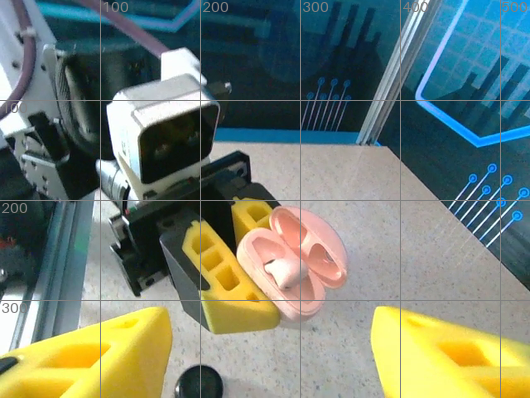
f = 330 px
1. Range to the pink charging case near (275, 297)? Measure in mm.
Looks like 147 millimeters.
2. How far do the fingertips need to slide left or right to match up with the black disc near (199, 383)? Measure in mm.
71 millimeters to the left or so.
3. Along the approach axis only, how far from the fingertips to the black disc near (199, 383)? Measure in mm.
Close to 147 millimeters.
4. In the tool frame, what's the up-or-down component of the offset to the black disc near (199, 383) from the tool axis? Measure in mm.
242 millimeters down relative to the gripper axis.
